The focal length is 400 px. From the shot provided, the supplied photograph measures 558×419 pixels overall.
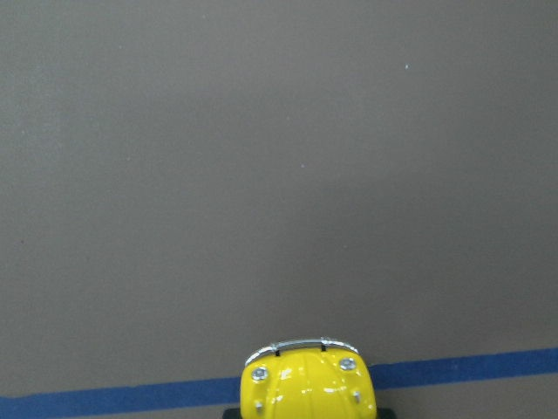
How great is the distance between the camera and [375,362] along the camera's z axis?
0.172 meters

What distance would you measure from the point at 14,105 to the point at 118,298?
0.343 feet

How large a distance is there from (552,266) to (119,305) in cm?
19.3

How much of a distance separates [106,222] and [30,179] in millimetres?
40

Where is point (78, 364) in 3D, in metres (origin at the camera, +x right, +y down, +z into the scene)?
(-0.083, 0.063, 0.167)

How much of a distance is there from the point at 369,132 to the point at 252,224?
0.234 ft

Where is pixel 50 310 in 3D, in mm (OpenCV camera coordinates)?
(-97, 42, 171)

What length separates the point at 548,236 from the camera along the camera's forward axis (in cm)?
18.7

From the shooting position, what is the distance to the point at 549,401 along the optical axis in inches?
6.75

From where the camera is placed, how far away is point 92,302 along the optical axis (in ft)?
0.565

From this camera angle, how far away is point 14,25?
0.197 m

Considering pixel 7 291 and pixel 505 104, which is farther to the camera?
pixel 505 104

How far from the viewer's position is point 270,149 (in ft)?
0.622

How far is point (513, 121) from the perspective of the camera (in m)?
0.198

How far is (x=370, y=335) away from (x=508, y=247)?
7.6 centimetres

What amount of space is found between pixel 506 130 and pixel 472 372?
0.375 ft

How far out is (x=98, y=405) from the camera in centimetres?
16.4

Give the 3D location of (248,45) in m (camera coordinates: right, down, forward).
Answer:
(-0.015, -0.082, 0.200)

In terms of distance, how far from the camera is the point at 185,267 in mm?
177

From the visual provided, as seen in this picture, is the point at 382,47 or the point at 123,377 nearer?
the point at 123,377

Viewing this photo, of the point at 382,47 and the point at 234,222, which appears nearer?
the point at 234,222
